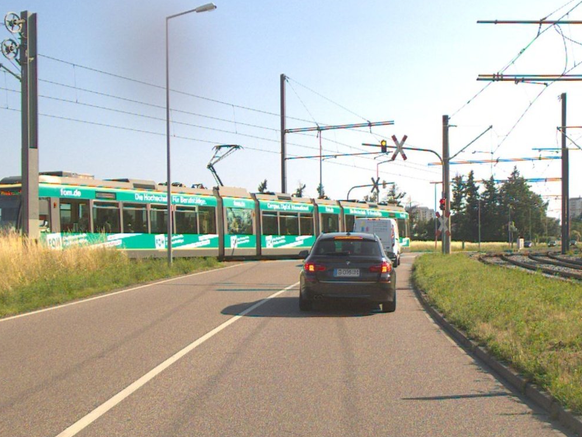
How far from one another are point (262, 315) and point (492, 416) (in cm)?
952

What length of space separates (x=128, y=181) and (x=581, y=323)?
31.2 meters

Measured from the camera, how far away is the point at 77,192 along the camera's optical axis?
36690 millimetres

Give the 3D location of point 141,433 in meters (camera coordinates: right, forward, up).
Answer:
(-1.13, 7.11, -1.54)

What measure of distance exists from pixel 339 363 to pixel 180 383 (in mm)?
2262

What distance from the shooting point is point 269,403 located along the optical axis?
8.35m

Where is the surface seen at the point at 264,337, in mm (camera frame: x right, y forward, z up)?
(-376, 13570, -1624)

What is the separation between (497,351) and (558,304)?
247cm

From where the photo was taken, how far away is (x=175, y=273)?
1174 inches

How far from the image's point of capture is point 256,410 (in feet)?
26.5

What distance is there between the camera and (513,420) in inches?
303

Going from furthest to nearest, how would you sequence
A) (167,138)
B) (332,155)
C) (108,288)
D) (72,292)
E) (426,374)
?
(332,155) > (167,138) > (108,288) > (72,292) > (426,374)

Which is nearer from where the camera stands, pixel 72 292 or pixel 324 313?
pixel 324 313

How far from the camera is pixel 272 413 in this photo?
7.89m

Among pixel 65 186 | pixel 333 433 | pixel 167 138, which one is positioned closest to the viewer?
pixel 333 433

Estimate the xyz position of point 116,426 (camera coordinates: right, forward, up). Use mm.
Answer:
(-1369, 7441, -1556)

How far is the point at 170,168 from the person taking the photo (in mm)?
32550

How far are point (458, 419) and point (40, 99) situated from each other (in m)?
22.8

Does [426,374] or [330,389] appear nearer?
[330,389]

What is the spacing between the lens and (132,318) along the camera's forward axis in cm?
1611

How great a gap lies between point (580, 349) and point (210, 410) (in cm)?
422

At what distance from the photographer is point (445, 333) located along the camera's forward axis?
1424 cm

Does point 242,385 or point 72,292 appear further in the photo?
point 72,292
